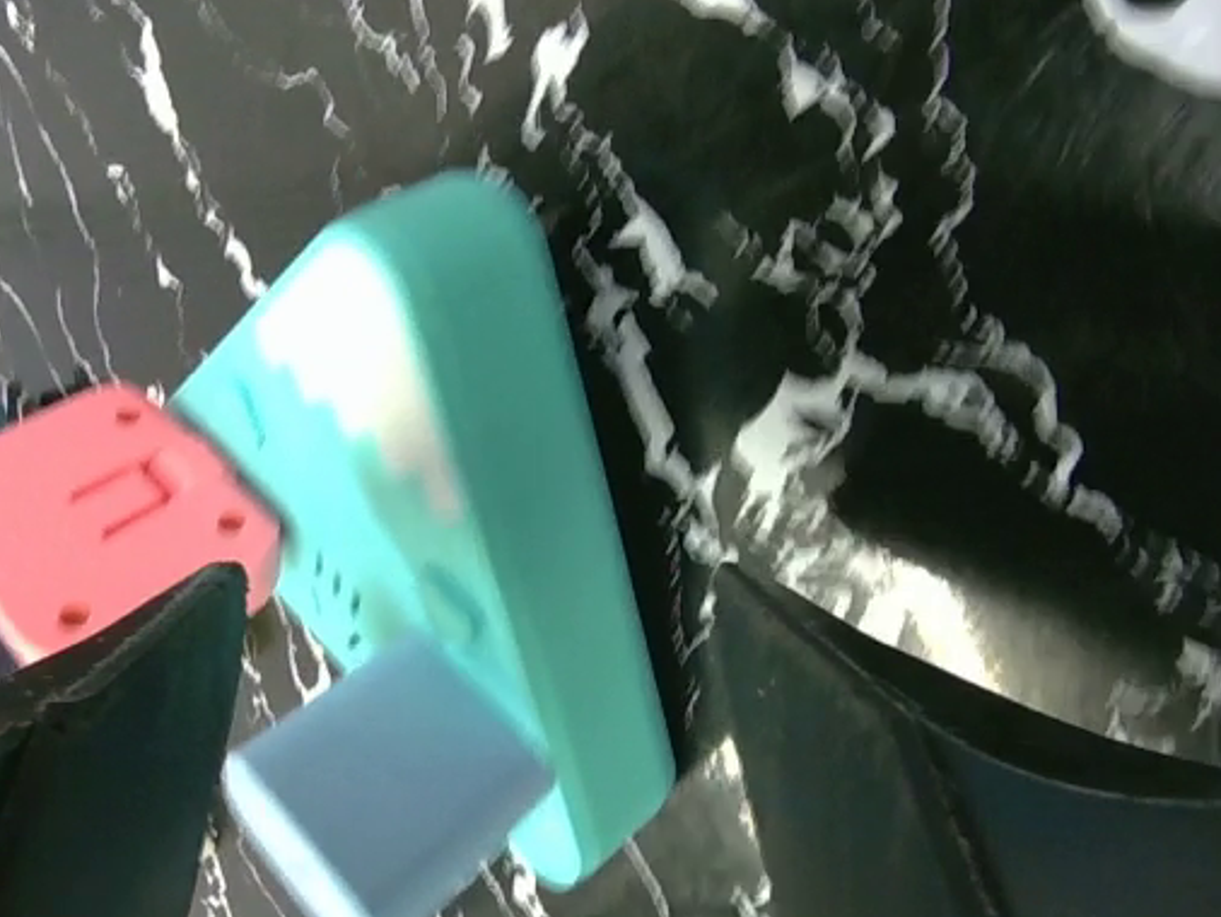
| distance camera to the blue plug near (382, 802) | 16cm |
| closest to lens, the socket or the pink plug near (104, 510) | the socket |
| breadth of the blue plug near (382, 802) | 5cm |
